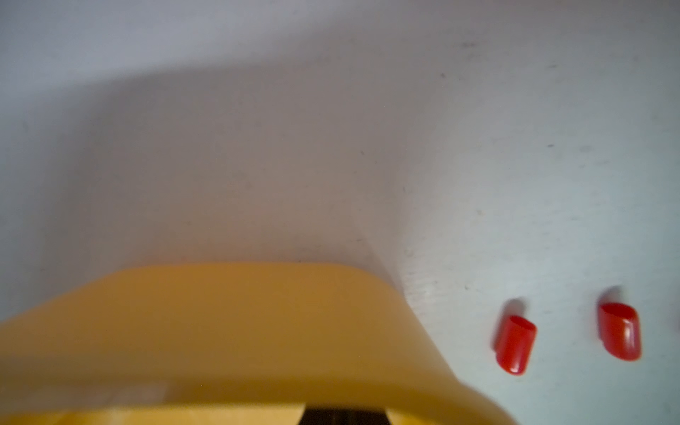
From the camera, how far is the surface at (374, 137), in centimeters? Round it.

9

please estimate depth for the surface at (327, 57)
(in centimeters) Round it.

8

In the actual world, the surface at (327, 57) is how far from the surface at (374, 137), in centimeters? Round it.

3

